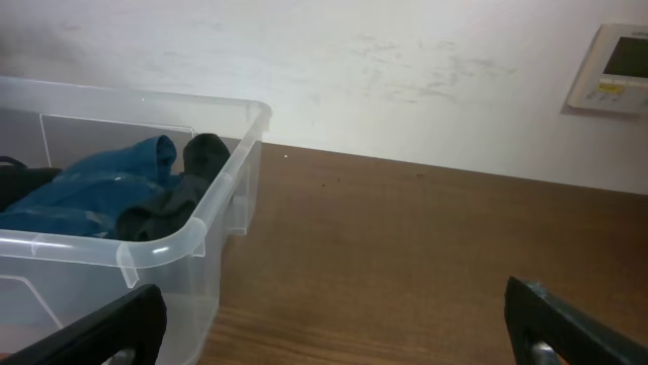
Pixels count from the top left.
<question>Quick one: lateral offset from the jaws to the blue garment at (75, 206) (meters)? No need to be exact.</question>
<answer>left: 0.23 m</answer>
<question>Tell me whether the jaws would still fall short of the container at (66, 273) once pushed 0.2 m along their axis. True or false?</question>
<answer>false</answer>
<question>Estimate how far the black garment at (154, 219) sits to the left or right of the gripper tips. In meters, please. No need to be exact.</question>
<answer>left: 0.12 m</answer>
<question>How far sideways must you move the gripper to be aligned with the container (meters)? No need to be exact.</question>
<answer>left: 0.14 m</answer>
<question>Along the gripper's pointing direction, how far is the fingertip plane from the blue garment at (75, 206) (meters)? No need to be exact.</question>
<answer>0.19 m</answer>
<question>After going 0.2 m forward, am I still short of the black garment at (154, 219)? True or false?</question>
<answer>false</answer>
